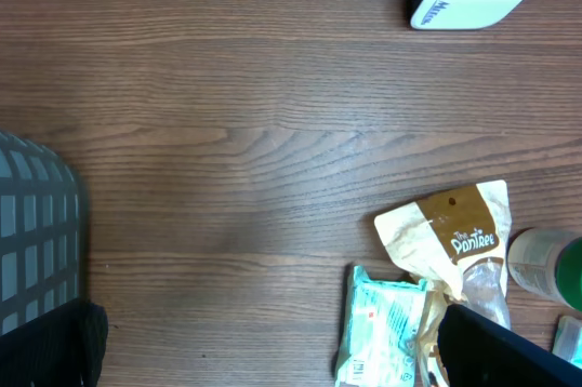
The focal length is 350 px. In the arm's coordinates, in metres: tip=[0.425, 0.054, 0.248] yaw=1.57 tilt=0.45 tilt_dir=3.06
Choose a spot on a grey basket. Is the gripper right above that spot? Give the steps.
Grey basket: pixel (3, 195)
Where the gripper would land: (257, 228)
Error right in the image ≈ -0.145 m
Error up in the image ≈ 0.031 m
Image right, in the arm's axes = (cos(yaw), sin(yaw)) = (cos(1.57), sin(1.57)) = (0.001, 1.000)
Image up, in the arm's axes = (-sin(yaw), cos(yaw)) = (-1.000, 0.001)
Move = error right × image right + error up × image up = -0.145 × (0.001, 1.000) + 0.031 × (-1.000, 0.001) = (-0.031, -0.145) m
Target = tip + move = (0.425, 0.054) + (-0.031, -0.145) = (0.394, -0.091) m
Length of the move = √((-0.031)² + (-0.145)²) = 0.148 m
Lined up (within 0.02 m)? 0.148 ≥ 0.02, so no
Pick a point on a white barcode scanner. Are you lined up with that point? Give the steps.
White barcode scanner: pixel (438, 19)
Where the gripper would land: (257, 228)
Error right in the image ≈ 0.167 m
Error up in the image ≈ 0.199 m
Image right, in the arm's axes = (cos(yaw), sin(yaw)) = (cos(1.57), sin(1.57)) = (0.001, 1.000)
Image up, in the arm's axes = (-sin(yaw), cos(yaw)) = (-1.000, 0.001)
Move = error right × image right + error up × image up = 0.167 × (0.001, 1.000) + 0.199 × (-1.000, 0.001) = (-0.199, 0.167) m
Target = tip + move = (0.425, 0.054) + (-0.199, 0.167) = (0.226, 0.221) m
Length of the move = √((-0.199)² + 0.167²) = 0.260 m
Lined up (within 0.02 m)? 0.260 ≥ 0.02, so no
